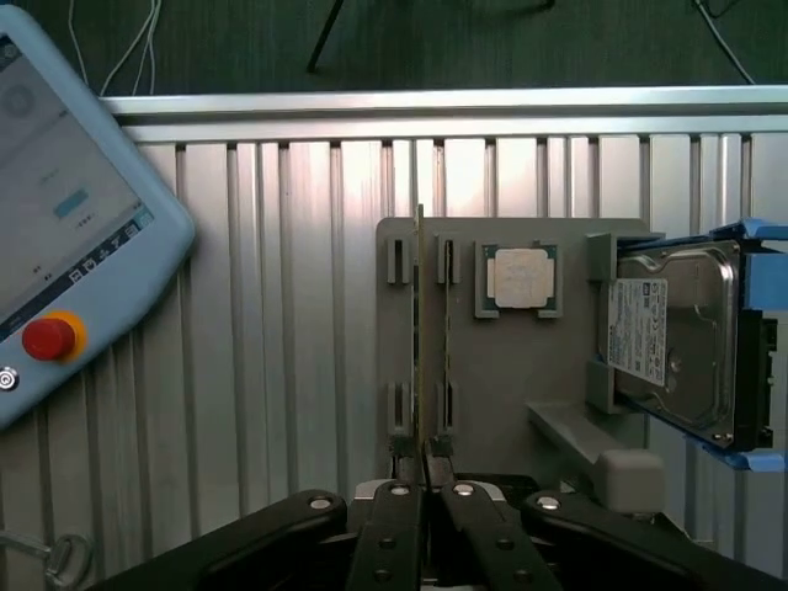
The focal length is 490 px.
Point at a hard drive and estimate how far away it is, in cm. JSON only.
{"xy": [687, 347], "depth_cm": 25.3}
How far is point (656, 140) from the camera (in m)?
0.37
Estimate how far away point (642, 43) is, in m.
1.16
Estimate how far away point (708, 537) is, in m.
0.39
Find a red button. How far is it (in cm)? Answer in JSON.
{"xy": [47, 337], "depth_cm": 32.2}
